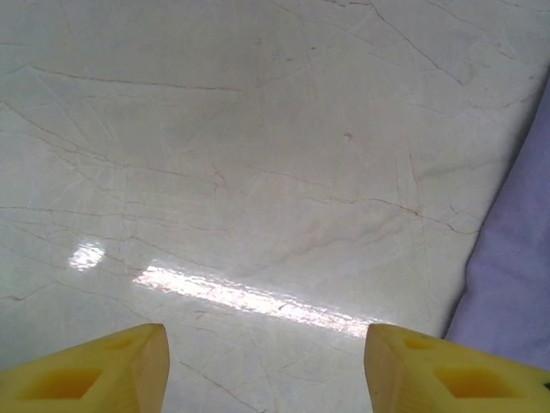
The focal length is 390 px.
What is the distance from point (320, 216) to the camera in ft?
0.631

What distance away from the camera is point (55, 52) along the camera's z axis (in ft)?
0.520

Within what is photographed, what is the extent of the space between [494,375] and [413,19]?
163 millimetres

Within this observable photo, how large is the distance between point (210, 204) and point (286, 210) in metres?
0.037

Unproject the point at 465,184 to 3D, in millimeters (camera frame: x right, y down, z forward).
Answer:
(98, -11, 201)

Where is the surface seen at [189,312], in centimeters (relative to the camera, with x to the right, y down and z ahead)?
(-4.2, 5.2, 19.1)

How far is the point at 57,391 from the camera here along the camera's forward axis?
0.232ft

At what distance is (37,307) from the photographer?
179 mm

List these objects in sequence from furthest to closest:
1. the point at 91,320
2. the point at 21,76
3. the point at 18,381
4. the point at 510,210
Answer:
the point at 510,210
the point at 91,320
the point at 21,76
the point at 18,381

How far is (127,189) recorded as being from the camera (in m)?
0.175

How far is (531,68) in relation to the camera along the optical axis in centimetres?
19.5

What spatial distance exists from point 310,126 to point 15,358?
177 mm

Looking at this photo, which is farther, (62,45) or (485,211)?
(485,211)

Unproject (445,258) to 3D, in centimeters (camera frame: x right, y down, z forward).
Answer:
(8.9, 2.7, 20.8)

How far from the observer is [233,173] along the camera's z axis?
18.1 cm

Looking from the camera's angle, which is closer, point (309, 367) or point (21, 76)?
point (21, 76)

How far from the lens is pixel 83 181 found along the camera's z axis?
171 millimetres

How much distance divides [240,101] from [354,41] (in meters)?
0.059

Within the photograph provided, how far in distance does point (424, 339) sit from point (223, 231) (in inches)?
4.69

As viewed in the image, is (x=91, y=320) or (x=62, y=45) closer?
(x=62, y=45)

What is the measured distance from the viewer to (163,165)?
0.575ft

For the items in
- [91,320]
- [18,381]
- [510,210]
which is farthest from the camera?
[510,210]
